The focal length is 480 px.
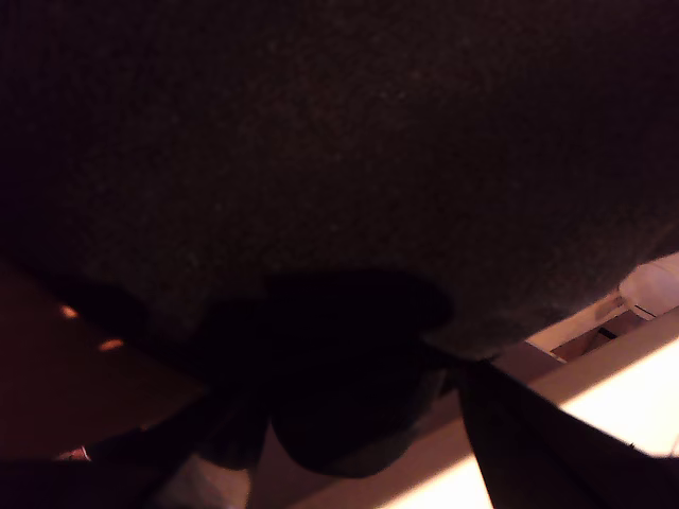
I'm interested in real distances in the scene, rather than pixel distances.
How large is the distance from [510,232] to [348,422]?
60 millimetres

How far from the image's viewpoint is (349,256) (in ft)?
0.301

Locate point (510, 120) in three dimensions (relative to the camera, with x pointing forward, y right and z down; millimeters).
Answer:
(87, 29, -26)

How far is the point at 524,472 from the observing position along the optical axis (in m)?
0.091

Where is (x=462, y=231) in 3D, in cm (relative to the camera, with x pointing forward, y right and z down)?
(9.2, 2.1, -0.6)

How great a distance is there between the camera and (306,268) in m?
0.092

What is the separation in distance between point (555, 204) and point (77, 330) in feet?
0.326

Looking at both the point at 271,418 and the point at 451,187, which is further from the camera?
the point at 271,418

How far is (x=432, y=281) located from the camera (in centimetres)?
9.5

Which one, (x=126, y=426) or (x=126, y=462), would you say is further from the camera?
(x=126, y=426)

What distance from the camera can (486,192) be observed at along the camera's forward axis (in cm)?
9.0

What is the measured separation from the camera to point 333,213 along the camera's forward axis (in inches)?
3.49

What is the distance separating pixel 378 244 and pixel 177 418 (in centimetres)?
5.2

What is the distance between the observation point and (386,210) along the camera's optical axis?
89 millimetres

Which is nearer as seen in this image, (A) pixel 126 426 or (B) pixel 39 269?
(B) pixel 39 269

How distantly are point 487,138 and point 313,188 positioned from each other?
33mm

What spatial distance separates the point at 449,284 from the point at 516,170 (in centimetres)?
2.5

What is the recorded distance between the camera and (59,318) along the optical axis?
9.8 cm

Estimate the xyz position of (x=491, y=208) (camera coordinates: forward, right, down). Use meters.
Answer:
(0.091, 0.026, -0.010)

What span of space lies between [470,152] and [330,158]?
25 millimetres

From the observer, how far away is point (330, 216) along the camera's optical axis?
0.292 ft
